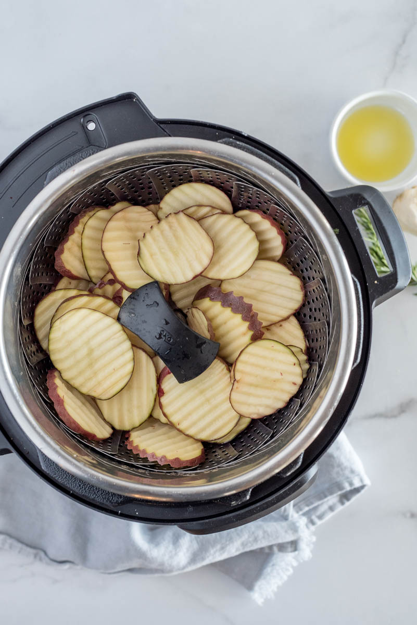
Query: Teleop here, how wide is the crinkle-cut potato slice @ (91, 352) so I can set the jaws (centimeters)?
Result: ~6.4 centimeters
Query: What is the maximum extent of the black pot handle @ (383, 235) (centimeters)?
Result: ~7.7 centimeters
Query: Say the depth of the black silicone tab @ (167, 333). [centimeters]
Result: ~53.6 centimeters
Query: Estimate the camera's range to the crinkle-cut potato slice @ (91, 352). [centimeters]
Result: ~54.7 centimeters
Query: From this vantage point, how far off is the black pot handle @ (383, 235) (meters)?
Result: ~0.558 meters
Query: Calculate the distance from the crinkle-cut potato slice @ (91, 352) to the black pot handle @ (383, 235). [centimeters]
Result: ~21.5 centimeters
